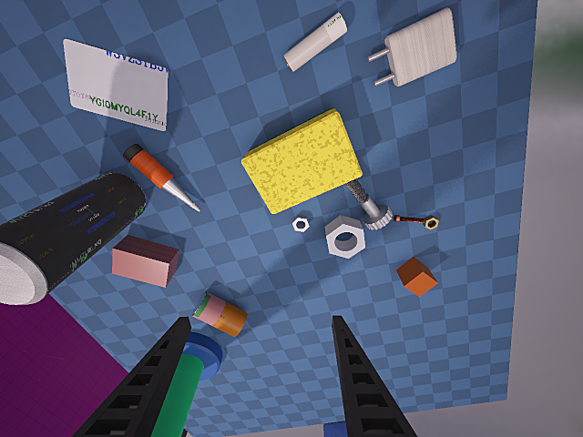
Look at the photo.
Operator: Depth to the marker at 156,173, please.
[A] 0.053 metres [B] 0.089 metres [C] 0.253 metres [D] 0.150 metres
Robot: [C]
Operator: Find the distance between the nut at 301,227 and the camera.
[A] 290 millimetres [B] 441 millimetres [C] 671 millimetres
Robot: [A]
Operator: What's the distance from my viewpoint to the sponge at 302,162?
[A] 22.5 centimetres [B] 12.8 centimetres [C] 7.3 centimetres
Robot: [A]
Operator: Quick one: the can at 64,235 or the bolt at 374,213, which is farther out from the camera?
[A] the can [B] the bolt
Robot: [B]
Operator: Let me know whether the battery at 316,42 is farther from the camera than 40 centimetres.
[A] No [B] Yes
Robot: [A]
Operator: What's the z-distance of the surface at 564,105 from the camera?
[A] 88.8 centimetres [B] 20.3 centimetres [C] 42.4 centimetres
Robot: [A]
